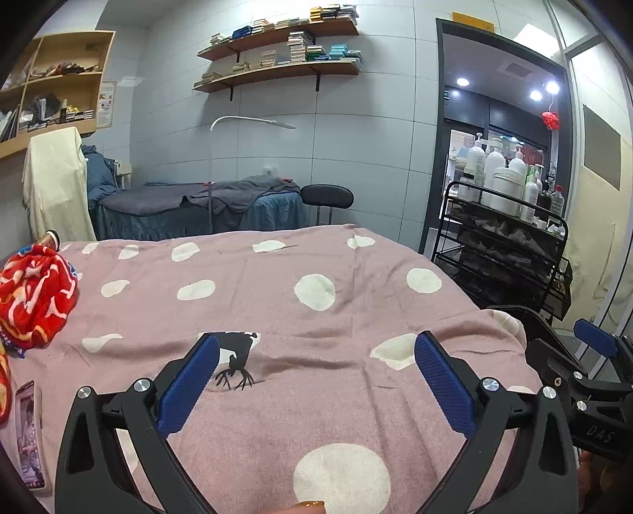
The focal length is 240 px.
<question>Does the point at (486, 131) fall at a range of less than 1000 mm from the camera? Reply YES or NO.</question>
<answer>NO</answer>
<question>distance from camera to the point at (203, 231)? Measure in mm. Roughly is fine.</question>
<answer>977 mm</answer>
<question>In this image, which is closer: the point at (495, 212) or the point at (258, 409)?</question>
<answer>The point at (258, 409)</answer>
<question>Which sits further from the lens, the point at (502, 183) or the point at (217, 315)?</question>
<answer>The point at (502, 183)</answer>
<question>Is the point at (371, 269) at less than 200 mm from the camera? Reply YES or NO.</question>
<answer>NO</answer>
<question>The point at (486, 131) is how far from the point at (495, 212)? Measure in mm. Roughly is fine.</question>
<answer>4091 mm</answer>
